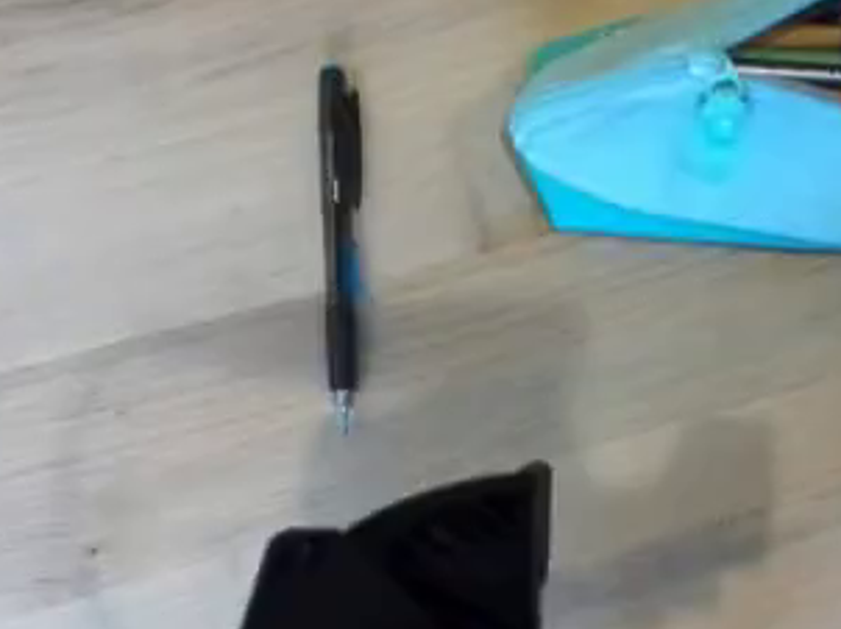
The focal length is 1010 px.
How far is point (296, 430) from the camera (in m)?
0.407
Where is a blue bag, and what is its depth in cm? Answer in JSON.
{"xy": [675, 151], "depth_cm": 36.9}
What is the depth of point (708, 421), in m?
0.439
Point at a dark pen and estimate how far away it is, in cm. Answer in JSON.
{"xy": [341, 101], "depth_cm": 40.2}
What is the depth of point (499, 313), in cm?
42.1
